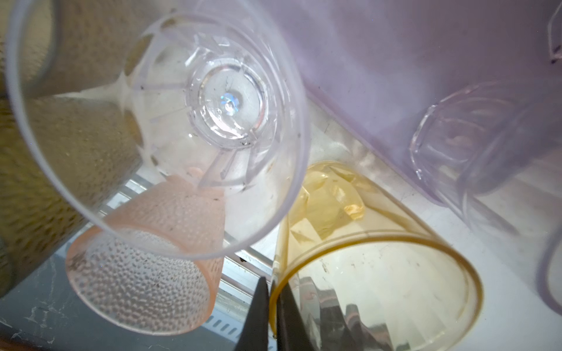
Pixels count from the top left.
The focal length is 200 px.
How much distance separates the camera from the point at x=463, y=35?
11.2 cm

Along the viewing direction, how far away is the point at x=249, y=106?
13.5 cm

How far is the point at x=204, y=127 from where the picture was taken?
14.3 cm

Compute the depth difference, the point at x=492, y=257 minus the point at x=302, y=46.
6.0 cm

